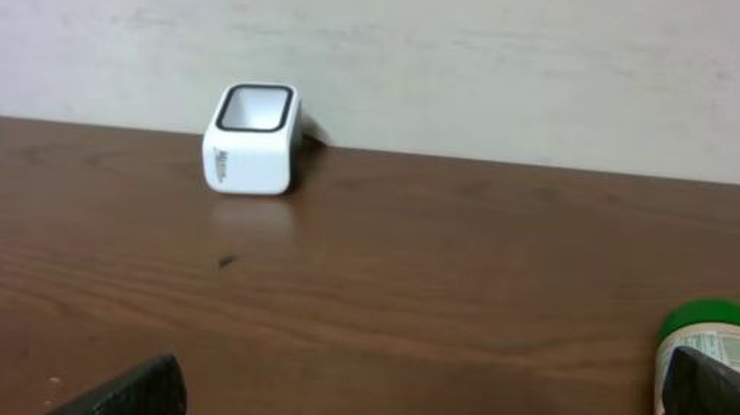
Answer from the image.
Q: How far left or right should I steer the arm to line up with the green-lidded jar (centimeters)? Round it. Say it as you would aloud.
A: seventeen centimetres to the right
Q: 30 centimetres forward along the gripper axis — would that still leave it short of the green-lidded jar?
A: no
